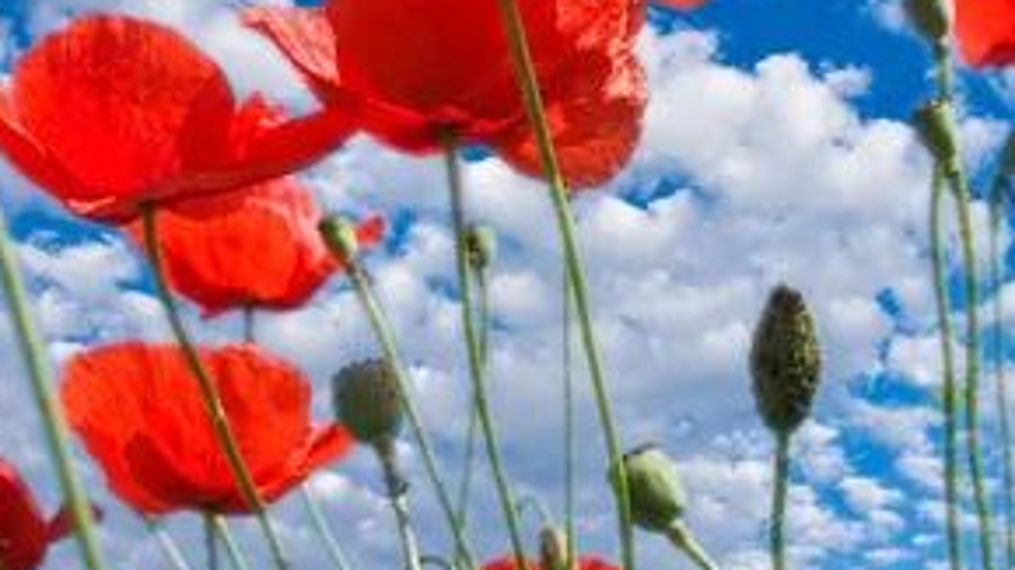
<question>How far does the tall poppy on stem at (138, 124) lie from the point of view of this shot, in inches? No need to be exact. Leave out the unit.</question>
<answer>18</answer>
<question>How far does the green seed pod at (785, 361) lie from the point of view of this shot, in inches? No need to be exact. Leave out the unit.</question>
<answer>16</answer>
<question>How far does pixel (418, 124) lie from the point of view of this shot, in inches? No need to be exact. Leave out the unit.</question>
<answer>18</answer>
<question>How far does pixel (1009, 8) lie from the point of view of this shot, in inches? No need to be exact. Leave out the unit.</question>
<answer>24</answer>
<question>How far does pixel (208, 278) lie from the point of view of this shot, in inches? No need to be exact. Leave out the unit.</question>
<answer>22</answer>
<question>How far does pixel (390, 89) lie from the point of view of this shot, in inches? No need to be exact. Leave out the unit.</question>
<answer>18</answer>
